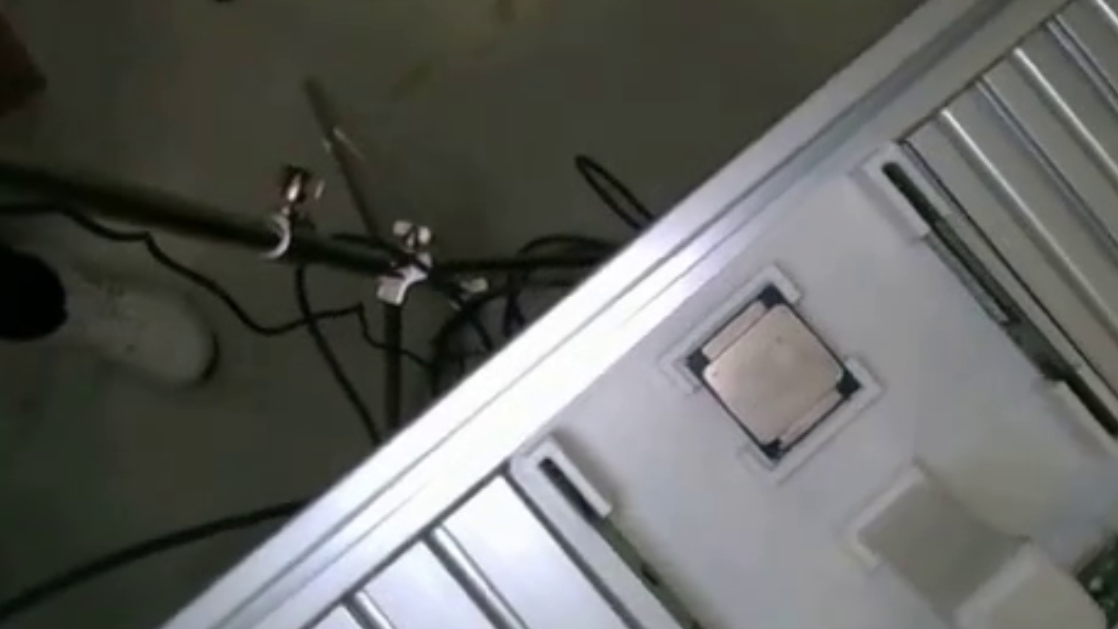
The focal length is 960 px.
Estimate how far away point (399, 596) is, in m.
0.371
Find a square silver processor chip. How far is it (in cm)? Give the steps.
Pixel: (774, 375)
Edges: (729, 324), (817, 424)
Size in pixels = √((817 − 729)² + (424 − 324)²) = 133 px
Physical size ≈ 5.0 cm
Distance = focal length × physical size / size in pixels = 960 × 5.0 / 133 = 36.1 cm
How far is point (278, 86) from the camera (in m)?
1.232
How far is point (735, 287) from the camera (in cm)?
36.9
